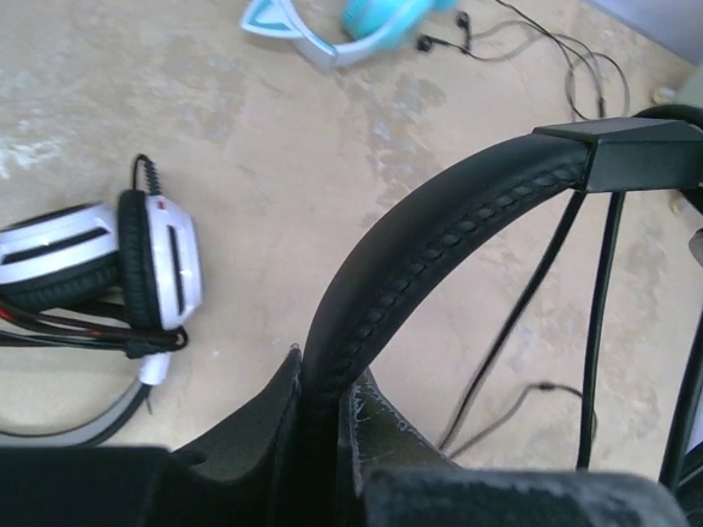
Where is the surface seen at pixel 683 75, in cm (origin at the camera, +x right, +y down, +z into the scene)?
(47.4, -27.0, 72.8)

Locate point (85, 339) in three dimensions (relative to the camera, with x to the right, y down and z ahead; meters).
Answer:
(-0.176, 0.050, 0.343)

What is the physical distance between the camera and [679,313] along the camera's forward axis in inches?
28.64

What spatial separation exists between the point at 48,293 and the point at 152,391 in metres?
0.144

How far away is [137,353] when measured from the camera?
1.163ft

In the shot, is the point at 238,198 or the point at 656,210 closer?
the point at 238,198

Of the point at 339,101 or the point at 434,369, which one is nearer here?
the point at 339,101

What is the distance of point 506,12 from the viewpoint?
1.932 ft

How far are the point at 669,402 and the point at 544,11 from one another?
1.831 ft

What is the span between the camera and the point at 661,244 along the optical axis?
0.709 meters

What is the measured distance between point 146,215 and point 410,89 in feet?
1.024

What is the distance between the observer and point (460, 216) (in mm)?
92

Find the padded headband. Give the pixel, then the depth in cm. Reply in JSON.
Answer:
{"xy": [419, 245], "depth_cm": 9.3}

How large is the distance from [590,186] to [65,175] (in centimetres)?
40.8

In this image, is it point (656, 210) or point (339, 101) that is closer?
point (339, 101)

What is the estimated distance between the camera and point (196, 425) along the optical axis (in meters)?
0.443

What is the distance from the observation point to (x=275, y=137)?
0.472 metres

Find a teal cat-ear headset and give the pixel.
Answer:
(383,4)

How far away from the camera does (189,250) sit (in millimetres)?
355
